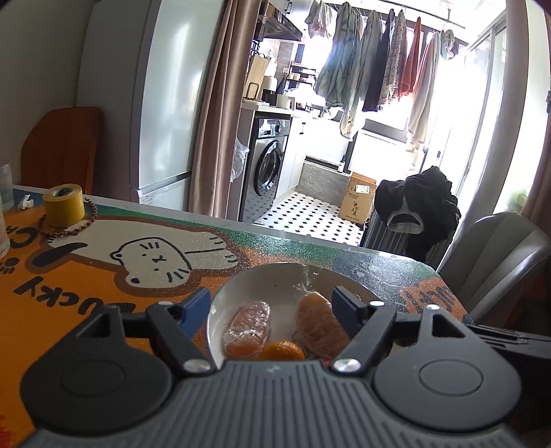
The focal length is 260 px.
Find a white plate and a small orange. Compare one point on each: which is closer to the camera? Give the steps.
White plate: at (280, 285), depth: about 30.1 cm
Small orange: at (282, 350), depth: about 19.5 cm
Comparison: 19.5 < 30.1
Answer: small orange
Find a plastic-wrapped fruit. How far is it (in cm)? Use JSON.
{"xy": [245, 336], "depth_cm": 21.2}
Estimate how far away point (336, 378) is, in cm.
5.3
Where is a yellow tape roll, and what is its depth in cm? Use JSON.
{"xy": [64, 204], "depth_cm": 31.5}
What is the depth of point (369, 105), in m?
1.707
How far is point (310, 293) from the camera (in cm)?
25.8
